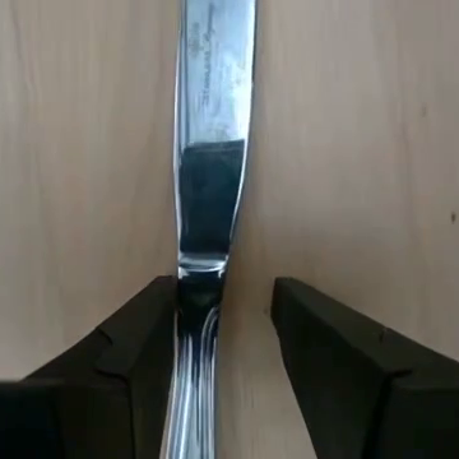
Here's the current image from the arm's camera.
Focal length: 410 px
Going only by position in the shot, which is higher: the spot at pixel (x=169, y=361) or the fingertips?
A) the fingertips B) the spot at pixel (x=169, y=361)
A) the fingertips

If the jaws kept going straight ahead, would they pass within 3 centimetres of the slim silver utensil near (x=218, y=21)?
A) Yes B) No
B) No

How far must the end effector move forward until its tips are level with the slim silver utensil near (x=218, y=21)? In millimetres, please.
7 millimetres

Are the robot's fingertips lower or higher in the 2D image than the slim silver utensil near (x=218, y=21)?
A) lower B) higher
A) lower

